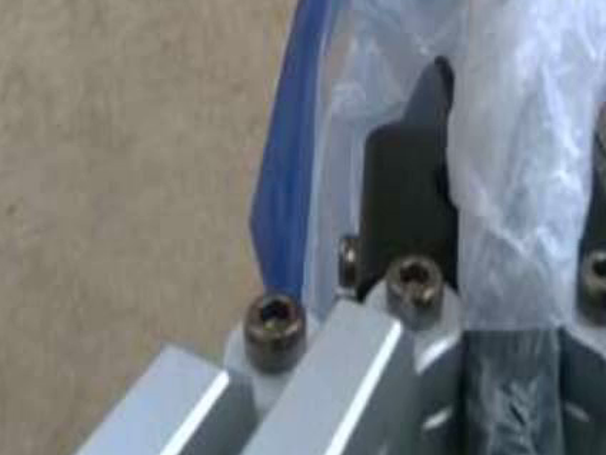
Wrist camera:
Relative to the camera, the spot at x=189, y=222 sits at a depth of nineteen inches.
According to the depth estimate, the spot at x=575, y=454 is four inches from the camera.
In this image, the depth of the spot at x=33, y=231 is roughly eighteen inches.
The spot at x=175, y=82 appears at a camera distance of nineteen inches.
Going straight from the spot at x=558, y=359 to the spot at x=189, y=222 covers fifteen inches.
